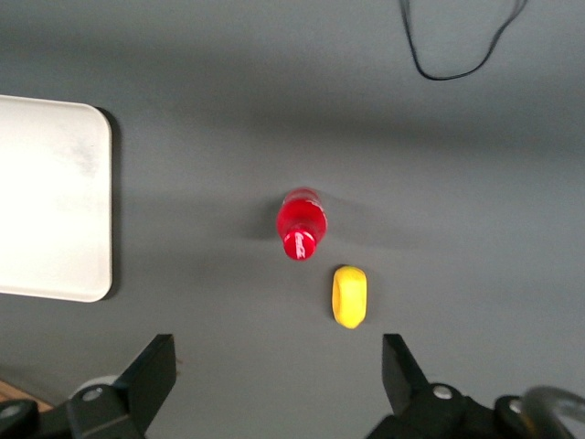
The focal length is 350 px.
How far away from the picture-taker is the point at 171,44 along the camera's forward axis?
0.430 metres

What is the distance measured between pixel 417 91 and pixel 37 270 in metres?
0.566

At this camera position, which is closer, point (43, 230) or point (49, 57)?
point (49, 57)

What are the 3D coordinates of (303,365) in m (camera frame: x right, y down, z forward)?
(0.009, 0.211, 0.510)

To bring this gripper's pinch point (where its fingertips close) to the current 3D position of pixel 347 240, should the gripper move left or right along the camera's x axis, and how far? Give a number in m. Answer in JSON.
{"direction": "right", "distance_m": 0.078}

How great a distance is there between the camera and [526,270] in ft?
1.557

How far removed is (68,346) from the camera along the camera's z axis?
0.514m

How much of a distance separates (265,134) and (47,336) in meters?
0.433

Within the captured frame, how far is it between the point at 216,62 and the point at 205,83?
0.029 m

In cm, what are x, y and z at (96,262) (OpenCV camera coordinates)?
(-27.9, 6.0, 48.7)

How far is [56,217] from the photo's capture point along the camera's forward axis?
0.475 meters

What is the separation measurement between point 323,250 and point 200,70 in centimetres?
27.7

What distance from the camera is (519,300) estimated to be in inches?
19.03

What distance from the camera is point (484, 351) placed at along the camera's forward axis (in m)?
0.499

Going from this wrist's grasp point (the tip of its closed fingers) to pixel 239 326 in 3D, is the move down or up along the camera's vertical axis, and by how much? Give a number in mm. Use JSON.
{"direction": "down", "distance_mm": 98}

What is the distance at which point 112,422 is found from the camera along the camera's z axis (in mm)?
84

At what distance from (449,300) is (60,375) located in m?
0.580

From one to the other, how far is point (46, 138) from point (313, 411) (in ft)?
1.744

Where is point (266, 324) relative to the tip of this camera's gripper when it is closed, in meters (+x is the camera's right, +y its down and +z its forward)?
(-0.033, 0.095, 0.344)

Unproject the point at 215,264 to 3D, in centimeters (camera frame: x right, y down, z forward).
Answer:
(-11.2, 6.2, 48.4)

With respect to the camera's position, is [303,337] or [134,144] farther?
[303,337]

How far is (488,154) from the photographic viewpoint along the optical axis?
1.464ft

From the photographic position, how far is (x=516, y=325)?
0.490m

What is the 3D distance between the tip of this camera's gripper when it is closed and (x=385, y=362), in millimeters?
49
